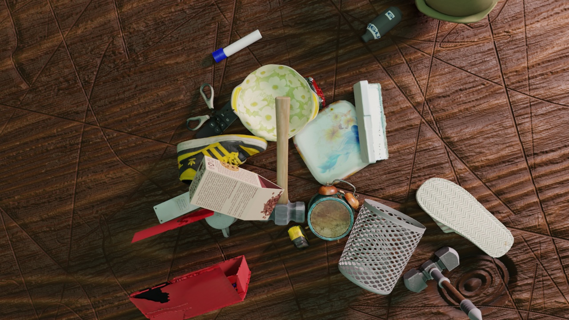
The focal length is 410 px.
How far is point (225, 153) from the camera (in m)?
0.971
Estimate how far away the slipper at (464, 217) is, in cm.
103.1
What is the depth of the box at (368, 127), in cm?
100.3
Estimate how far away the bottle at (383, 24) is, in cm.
101.5
